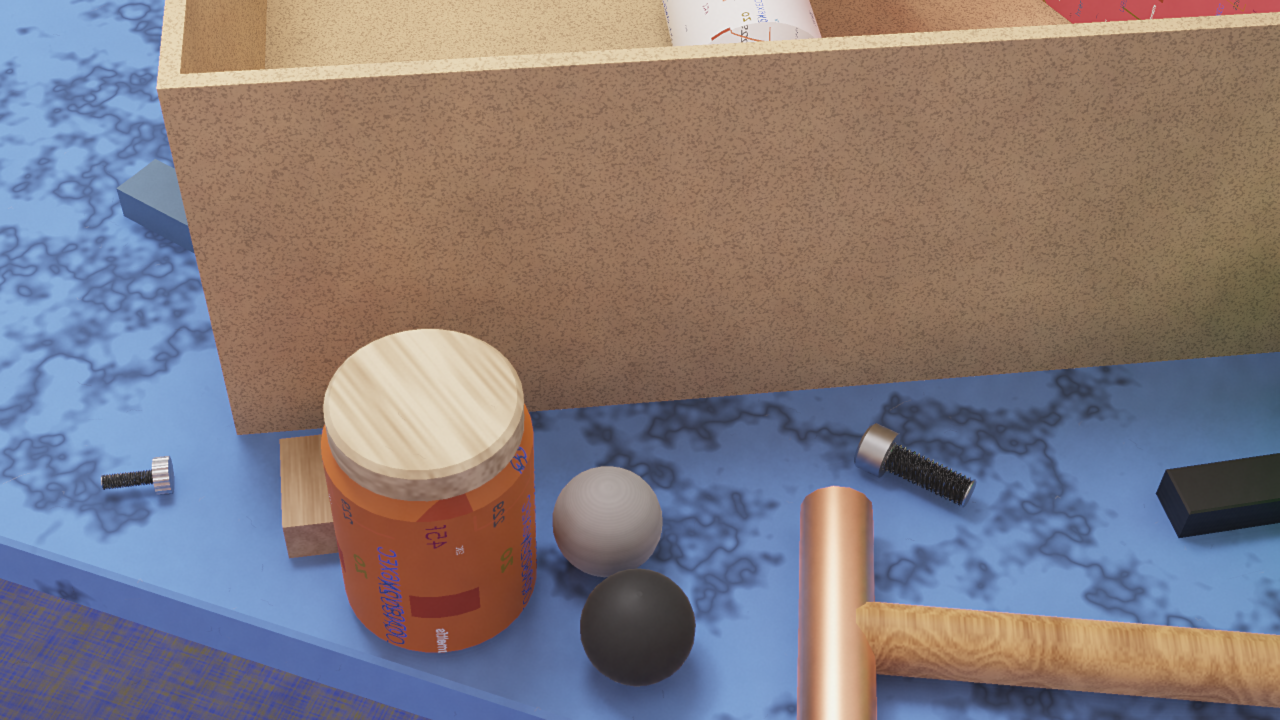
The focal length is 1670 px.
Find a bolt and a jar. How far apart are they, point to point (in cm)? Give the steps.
Bolt: at (147, 477), depth ≈ 62.4 cm
Jar: at (431, 488), depth ≈ 51.6 cm
Gap across the image ≈ 12.0 cm
Depth gap = 62.4 − 51.6 = 10.8 cm
Total distance = √(gap across the image² + depth gap²) = √(12.0² + 10.8²) = 16.1 cm
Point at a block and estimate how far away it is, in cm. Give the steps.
Position in the image: (305, 498)
Edge pixels: (295, 437), (312, 555)
Size in the image = √((312 − 295)² + (555 − 437)²) = 119 px
Physical size ≈ 4.6 cm
Distance = focal length × physical size ÷ size in the image = 1670 × 4.6 ÷ 119 = 64.6 cm
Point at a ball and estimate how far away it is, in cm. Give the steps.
Position in the image: (637, 627)
Edge pixels: (638, 569), (638, 685)
Size in the image = 685 − 569 = 116 px
Physical size ≈ 3.9 cm
Distance = focal length × physical size ÷ size in the image = 1670 × 3.9 ÷ 116 = 56.1 cm
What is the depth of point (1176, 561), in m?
0.623
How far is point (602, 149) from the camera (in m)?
0.567
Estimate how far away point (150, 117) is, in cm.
77.7
